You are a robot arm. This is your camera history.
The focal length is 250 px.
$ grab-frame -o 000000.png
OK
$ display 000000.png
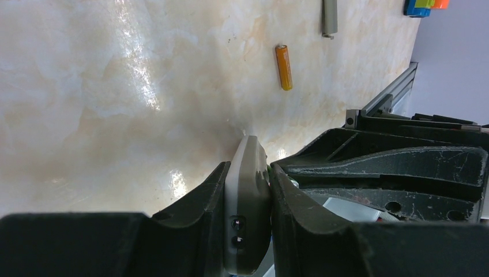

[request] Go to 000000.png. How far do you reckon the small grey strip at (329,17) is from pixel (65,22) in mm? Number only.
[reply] 238
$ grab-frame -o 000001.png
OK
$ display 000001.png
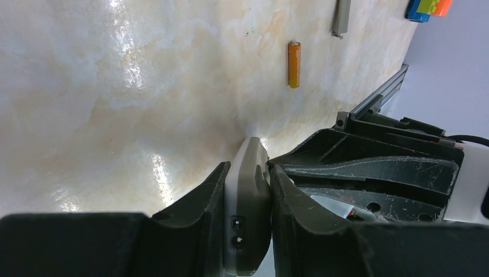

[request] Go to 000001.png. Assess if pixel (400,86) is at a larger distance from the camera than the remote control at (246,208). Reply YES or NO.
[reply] YES
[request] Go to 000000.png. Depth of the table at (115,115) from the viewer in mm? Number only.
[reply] 141
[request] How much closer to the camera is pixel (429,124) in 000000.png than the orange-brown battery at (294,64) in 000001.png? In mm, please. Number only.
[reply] 55
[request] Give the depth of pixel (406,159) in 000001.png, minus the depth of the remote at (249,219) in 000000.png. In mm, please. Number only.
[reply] 64
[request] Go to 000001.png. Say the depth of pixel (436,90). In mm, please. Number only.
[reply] 666
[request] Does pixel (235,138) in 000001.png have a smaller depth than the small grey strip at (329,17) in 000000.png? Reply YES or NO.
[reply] YES
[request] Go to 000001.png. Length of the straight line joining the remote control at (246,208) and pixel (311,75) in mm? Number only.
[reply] 213
